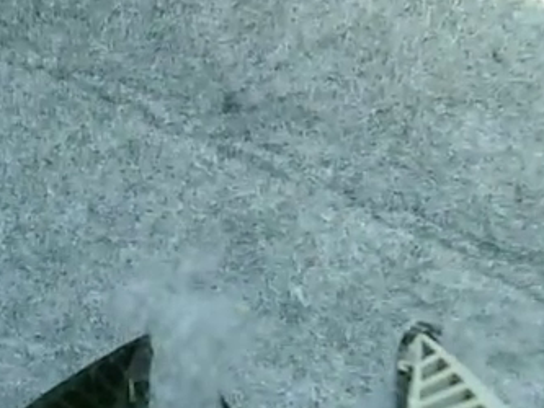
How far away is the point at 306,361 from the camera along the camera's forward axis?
19.6cm

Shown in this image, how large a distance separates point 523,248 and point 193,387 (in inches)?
3.63

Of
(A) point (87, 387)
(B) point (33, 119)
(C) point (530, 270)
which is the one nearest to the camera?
(A) point (87, 387)

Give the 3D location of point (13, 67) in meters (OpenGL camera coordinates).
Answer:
(-0.078, 0.042, -0.219)

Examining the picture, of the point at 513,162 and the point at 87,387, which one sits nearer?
the point at 87,387

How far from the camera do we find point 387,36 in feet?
0.68

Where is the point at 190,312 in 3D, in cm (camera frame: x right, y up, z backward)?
(-2.2, -3.0, -20.2)

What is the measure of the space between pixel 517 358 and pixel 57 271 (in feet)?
0.41

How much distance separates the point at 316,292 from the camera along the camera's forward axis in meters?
0.20

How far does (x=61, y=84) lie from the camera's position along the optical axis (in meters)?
0.22

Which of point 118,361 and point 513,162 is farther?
point 513,162

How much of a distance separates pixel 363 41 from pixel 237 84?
0.117ft

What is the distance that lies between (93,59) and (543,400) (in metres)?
0.15

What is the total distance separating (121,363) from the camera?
12.4cm

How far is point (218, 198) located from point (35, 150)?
58mm

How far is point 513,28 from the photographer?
0.669ft

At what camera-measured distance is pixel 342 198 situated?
7.96 inches

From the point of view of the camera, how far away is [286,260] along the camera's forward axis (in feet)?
0.66

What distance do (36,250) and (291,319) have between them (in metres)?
0.08

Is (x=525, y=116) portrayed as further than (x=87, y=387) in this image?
Yes

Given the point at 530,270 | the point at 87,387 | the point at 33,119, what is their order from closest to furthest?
the point at 87,387 < the point at 530,270 < the point at 33,119

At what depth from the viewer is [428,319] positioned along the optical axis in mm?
195

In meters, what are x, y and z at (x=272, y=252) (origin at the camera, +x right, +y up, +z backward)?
(0.000, -0.013, -0.202)
